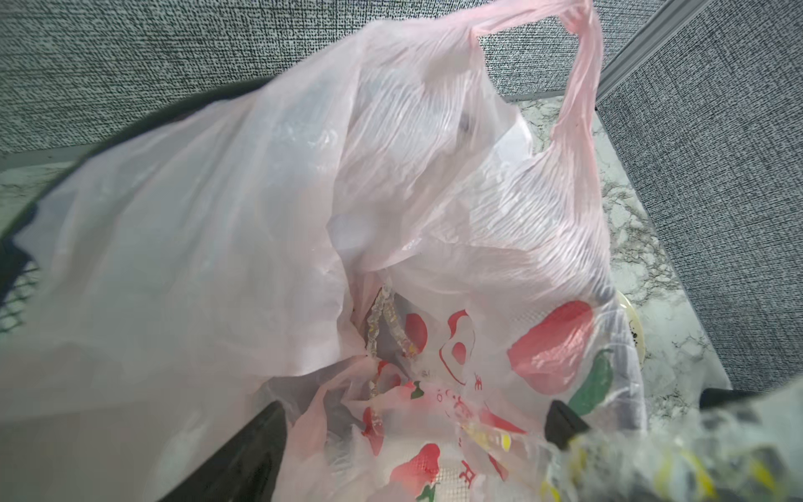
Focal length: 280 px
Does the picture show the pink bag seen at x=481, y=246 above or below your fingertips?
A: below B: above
B
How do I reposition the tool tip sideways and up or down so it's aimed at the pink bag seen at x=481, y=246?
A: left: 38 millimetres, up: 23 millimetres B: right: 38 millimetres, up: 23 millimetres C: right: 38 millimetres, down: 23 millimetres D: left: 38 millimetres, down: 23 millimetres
B
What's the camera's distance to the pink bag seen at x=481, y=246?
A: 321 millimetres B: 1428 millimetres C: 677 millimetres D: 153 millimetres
D
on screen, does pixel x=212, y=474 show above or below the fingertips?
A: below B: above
A
